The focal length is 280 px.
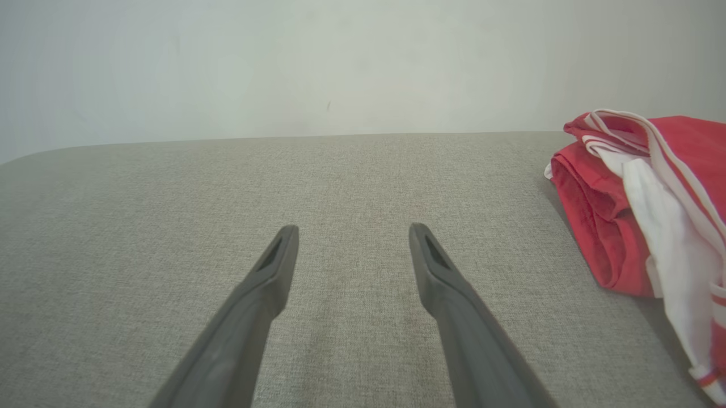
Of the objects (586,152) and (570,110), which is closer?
(586,152)

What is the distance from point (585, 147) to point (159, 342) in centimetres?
31.3

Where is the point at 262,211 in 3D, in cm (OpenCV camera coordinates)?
(-8.8, -1.2, 24.2)

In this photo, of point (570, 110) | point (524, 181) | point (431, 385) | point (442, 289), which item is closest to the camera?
point (442, 289)

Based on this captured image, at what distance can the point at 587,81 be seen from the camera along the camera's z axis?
0.487 meters

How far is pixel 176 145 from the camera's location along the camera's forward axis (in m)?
0.392

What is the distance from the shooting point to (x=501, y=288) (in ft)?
0.568

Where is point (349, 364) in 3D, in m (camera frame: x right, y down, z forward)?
(-0.008, 0.074, 0.145)

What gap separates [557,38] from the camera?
457 millimetres

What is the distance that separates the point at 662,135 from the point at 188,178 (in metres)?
0.415

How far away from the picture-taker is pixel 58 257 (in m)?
0.208

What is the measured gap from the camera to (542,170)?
0.921 feet

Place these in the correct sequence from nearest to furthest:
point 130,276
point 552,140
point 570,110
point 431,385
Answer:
point 431,385 < point 130,276 < point 552,140 < point 570,110

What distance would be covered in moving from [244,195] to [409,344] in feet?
0.659

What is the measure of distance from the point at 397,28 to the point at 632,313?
51.0cm

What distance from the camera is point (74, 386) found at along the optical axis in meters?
0.140

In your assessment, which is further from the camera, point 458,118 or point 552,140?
point 458,118

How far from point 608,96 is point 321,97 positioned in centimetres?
53.6

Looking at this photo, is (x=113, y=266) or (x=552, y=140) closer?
(x=113, y=266)

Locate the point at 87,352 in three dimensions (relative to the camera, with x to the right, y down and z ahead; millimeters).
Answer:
(-161, 75, 153)

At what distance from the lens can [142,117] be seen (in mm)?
586

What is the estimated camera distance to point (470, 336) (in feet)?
0.220

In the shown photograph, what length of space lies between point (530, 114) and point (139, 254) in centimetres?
62.9
